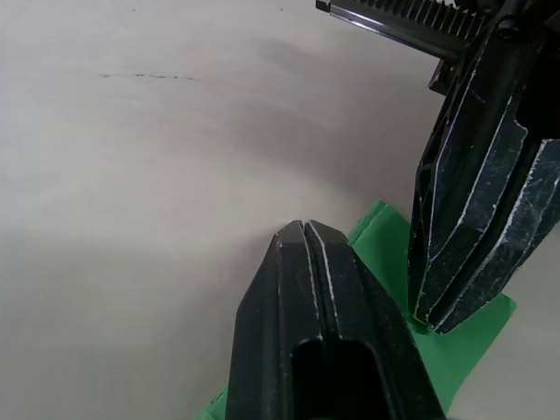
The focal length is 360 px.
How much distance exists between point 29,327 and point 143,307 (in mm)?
26

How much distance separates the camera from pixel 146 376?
8.3 cm

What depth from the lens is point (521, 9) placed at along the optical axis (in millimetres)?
85

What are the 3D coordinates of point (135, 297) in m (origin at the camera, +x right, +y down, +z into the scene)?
(-0.037, 0.022, 0.091)

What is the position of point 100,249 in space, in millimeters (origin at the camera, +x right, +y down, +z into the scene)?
(-48, 11, 97)

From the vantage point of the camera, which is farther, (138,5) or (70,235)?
(138,5)

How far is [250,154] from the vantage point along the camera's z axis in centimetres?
12.1

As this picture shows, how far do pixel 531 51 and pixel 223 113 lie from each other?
90 mm

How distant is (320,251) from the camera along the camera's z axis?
0.238ft

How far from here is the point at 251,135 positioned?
0.12 metres

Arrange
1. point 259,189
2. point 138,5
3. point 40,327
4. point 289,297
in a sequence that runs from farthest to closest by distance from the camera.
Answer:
1. point 138,5
2. point 259,189
3. point 40,327
4. point 289,297

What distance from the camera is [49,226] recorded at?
3.86 inches

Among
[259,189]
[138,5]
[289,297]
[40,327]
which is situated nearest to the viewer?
[289,297]

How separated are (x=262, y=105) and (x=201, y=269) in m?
0.07

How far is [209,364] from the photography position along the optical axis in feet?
0.28

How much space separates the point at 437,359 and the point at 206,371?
0.06 m

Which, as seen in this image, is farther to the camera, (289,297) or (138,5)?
(138,5)

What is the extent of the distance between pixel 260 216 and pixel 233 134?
0.03 m

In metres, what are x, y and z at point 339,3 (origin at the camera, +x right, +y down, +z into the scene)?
(0.018, -0.064, 0.112)

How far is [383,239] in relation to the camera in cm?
10.8

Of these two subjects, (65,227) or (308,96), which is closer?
(65,227)

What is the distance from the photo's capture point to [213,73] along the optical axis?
0.14 metres

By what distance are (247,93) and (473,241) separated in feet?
0.31
